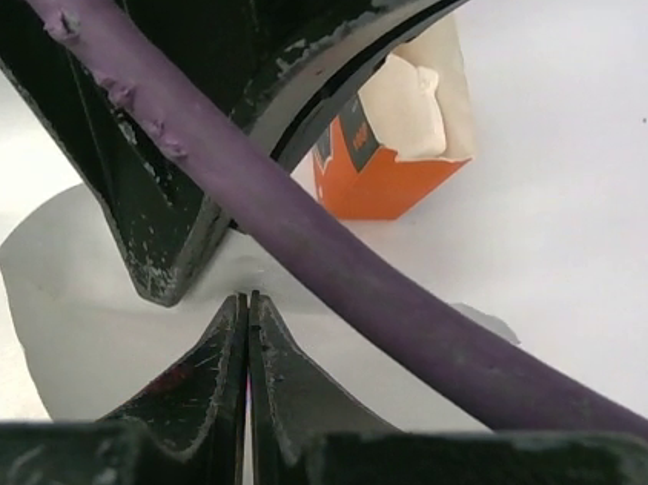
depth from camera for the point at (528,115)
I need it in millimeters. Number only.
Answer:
497
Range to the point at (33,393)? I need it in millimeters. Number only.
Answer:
371
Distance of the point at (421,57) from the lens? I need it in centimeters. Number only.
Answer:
38.1
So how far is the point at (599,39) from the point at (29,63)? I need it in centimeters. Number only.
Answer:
53.1
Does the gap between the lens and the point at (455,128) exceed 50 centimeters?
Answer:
no
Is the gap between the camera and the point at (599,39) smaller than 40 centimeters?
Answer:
no
